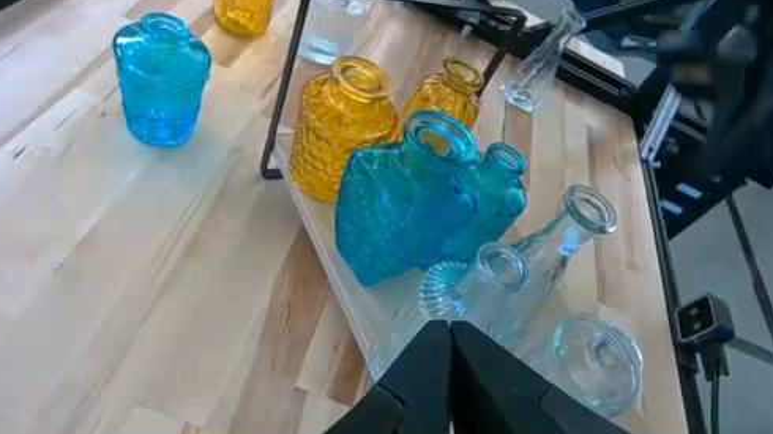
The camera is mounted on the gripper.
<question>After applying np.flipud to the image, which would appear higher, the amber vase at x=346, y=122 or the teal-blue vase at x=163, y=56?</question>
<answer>the amber vase</answer>
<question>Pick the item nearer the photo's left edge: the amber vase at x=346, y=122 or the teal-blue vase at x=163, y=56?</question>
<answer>the teal-blue vase</answer>
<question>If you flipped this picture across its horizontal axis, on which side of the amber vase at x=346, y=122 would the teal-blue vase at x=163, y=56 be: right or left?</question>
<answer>left</answer>
